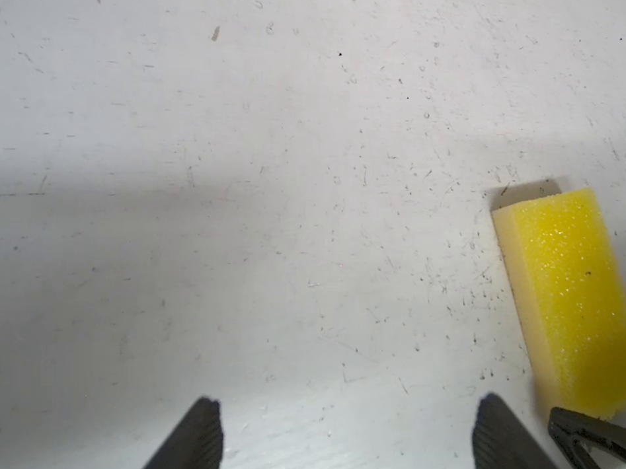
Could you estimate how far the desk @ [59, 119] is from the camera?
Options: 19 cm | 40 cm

19 cm

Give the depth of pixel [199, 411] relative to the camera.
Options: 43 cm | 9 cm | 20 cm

9 cm

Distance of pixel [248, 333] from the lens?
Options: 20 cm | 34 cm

20 cm

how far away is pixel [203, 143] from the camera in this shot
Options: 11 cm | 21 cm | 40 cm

21 cm

